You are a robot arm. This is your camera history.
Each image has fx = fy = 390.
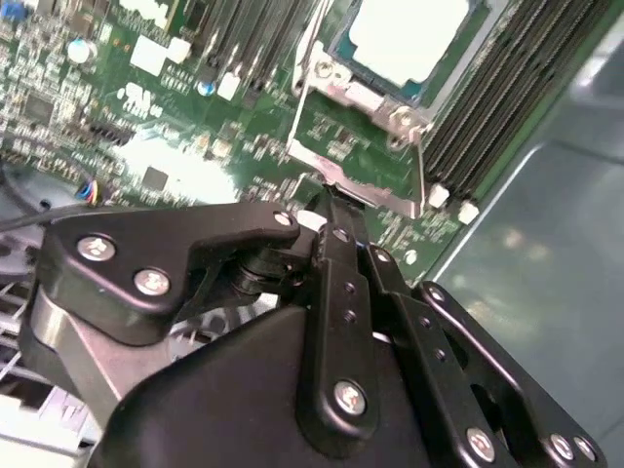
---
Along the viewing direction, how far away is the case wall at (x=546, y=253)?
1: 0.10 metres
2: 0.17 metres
2
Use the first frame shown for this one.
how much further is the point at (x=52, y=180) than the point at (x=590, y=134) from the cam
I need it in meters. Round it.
0.03 metres
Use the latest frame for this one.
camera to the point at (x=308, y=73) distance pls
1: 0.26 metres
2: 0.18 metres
2
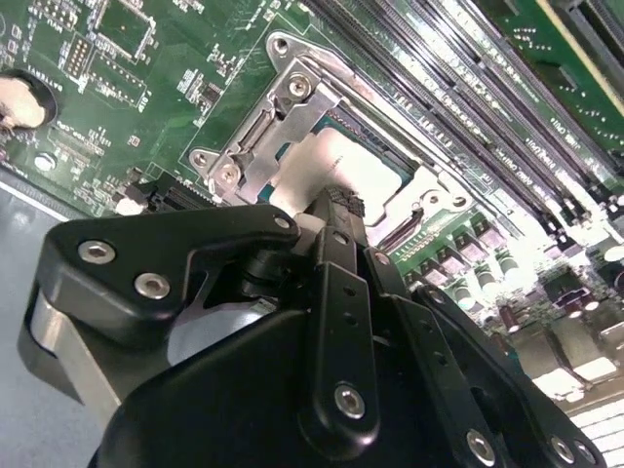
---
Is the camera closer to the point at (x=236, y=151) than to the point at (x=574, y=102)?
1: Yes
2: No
2
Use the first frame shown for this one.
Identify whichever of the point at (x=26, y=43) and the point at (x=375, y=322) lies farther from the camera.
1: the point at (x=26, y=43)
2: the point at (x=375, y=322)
1
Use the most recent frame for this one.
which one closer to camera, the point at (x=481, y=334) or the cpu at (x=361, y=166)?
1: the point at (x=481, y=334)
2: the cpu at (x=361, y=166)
1
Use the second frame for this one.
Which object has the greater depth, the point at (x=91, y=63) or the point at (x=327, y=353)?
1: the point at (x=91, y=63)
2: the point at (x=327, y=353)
1
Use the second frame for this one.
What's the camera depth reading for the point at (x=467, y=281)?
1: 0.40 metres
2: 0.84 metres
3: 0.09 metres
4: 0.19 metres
4
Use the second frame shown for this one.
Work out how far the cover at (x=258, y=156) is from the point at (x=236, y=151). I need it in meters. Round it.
0.01 metres
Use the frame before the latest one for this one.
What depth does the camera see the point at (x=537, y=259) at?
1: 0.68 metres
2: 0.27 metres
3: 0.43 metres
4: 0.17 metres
4
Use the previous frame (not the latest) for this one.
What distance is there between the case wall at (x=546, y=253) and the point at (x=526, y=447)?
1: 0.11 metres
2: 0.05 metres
1
